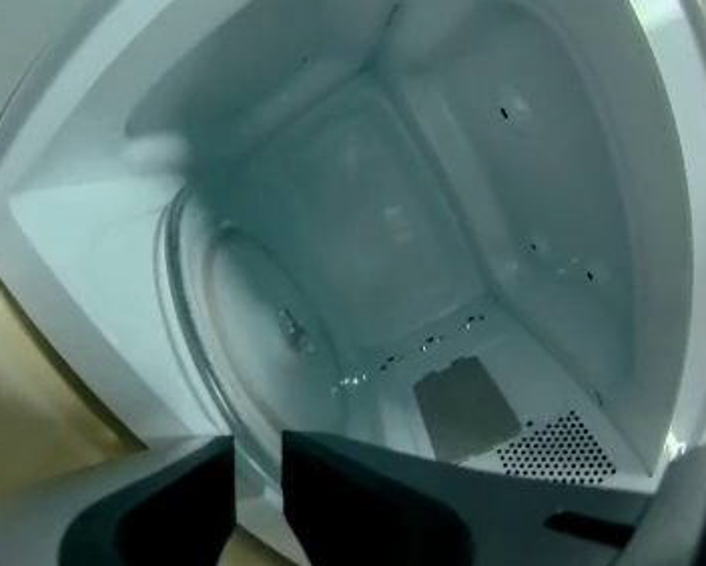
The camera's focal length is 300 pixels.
Input: Locate the turntable plate and estimate the distance from the camera (inches).
Output: (221,302), 6.0 inches
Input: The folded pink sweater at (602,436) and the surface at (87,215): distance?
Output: not in frame
